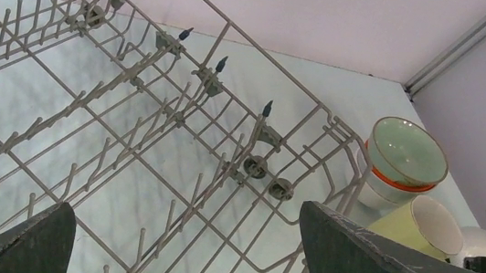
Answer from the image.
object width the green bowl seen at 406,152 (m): 0.121
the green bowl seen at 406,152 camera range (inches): 23.3
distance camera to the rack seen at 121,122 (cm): 52.5
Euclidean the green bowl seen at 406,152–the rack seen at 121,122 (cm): 42.6
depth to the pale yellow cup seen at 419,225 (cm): 50.4
